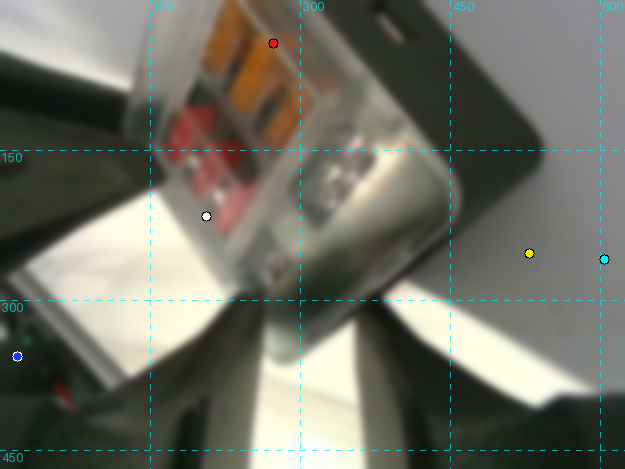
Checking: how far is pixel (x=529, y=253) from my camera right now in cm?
The range from the camera to pixel (x=529, y=253) is 12.8 centimetres.
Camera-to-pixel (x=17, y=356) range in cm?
From where the picture was taken, pixel (x=17, y=356) is about 46.0 centimetres away.
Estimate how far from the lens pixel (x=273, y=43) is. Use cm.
Pixel (x=273, y=43) has a depth from the camera of 11.8 centimetres.
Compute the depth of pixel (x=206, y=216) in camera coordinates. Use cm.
The camera sees pixel (x=206, y=216) at a depth of 15.6 centimetres.
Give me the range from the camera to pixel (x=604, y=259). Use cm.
From where the picture was taken, pixel (x=604, y=259) is about 11.6 centimetres away.
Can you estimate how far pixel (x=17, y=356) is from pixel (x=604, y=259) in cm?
Pixel (x=604, y=259) and pixel (x=17, y=356) are 46.8 centimetres apart.
